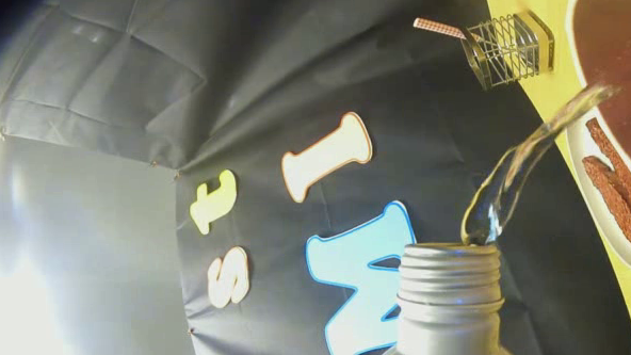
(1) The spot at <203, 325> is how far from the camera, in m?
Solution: Approx. 1.118 m
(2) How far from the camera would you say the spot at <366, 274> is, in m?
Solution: Approx. 0.703 m
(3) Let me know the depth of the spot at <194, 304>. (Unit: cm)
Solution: Approx. 118.9 cm
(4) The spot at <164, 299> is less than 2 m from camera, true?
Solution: Yes
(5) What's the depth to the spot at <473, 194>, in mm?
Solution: Approx. 615 mm
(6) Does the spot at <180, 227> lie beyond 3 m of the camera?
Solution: No
